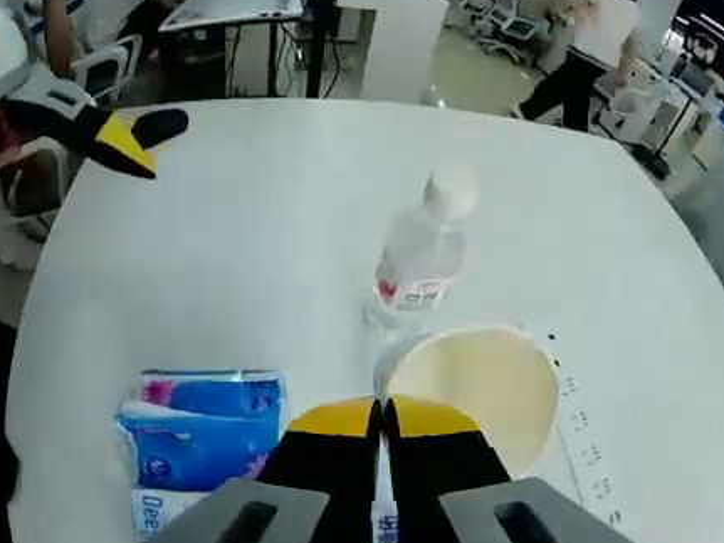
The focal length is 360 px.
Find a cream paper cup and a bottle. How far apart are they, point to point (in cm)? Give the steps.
Cream paper cup: pixel (498, 365), depth ≈ 12.8 cm
Bottle: pixel (422, 258), depth ≈ 24.6 cm
Difference in the image plane ≈ 4.0 cm
Depth difference = 24.6 - 12.8 = 11.8 cm
Total distance = √(difference in the image plane² + depth difference²) = √(4.0² + 11.8²) = 12.5 cm
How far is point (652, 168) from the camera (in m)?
2.496
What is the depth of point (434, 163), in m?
0.538
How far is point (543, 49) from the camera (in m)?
3.223
